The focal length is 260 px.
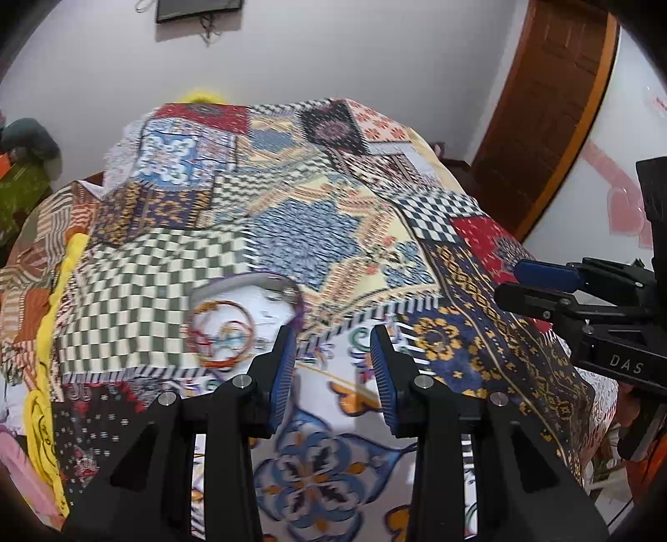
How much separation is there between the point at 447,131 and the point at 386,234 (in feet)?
6.241

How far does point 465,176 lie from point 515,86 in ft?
3.128

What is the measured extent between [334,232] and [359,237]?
0.031m

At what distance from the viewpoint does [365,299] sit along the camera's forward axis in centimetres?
20.8

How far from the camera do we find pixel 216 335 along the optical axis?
0.183 metres

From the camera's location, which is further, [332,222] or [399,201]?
[399,201]

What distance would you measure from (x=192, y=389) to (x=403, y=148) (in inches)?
25.44

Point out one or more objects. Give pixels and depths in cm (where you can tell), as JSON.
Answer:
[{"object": "purple-sided jewelry box", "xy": [266, 288], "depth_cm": 21.0}, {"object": "wooden door", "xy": [554, 104]}, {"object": "patchwork bedspread", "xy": [300, 225], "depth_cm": 28.3}, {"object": "yellow cloth", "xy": [45, 342]}]

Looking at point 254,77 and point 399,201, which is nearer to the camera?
point 399,201

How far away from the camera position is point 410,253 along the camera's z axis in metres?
0.245

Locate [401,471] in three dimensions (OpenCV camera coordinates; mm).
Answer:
(40, 120, 113)

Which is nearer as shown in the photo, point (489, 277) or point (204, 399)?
point (204, 399)

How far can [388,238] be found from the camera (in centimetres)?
25.7

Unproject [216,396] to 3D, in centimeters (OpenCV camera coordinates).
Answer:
(-3.7, 4.0, 6.7)

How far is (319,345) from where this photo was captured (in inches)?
7.69

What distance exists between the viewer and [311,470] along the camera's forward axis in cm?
12.0

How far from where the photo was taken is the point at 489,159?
5.466 feet

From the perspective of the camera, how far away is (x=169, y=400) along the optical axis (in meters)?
0.062
